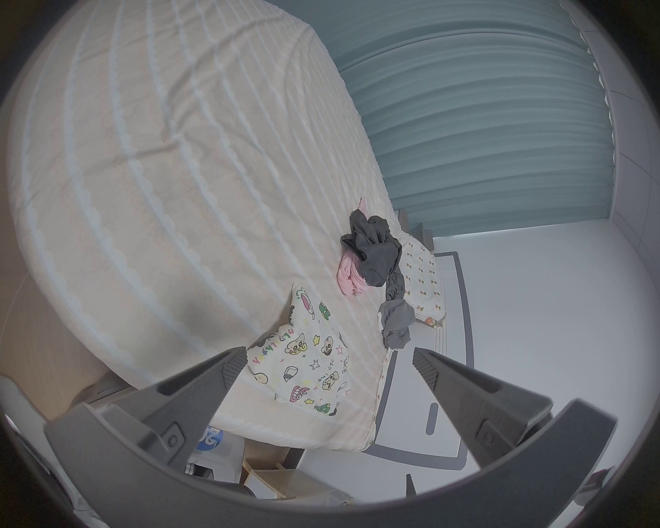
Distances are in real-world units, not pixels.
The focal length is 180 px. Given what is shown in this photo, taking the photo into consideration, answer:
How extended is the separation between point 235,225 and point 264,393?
0.981 ft

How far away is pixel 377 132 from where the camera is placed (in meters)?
1.207

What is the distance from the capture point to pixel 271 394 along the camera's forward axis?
0.917 ft

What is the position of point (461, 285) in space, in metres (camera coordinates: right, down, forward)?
(0.939, 0.156, 1.079)

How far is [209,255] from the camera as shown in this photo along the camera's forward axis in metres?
0.223

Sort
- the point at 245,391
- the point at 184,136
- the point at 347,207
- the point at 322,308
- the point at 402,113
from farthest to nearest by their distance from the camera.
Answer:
1. the point at 402,113
2. the point at 347,207
3. the point at 322,308
4. the point at 245,391
5. the point at 184,136

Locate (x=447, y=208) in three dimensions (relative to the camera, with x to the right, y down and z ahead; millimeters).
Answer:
(1117, -520, 1451)

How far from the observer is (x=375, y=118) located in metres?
1.137

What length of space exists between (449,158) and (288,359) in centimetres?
166.4

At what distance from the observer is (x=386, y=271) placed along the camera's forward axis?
0.603 metres

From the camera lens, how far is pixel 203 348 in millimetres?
201

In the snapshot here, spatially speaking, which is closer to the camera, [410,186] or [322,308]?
[322,308]

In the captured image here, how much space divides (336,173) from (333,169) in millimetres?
18

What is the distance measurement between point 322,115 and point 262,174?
1.491ft

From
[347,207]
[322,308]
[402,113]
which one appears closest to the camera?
[322,308]

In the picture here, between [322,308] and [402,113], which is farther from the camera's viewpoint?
[402,113]

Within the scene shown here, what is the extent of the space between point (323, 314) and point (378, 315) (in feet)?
1.613

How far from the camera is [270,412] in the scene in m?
0.269

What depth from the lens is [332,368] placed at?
0.358m

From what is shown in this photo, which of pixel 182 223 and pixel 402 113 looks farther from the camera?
pixel 402 113

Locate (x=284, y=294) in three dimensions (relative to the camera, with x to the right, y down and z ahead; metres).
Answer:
(-0.087, 0.061, 0.341)

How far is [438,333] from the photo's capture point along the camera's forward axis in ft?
2.986

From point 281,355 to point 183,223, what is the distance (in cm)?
24.2
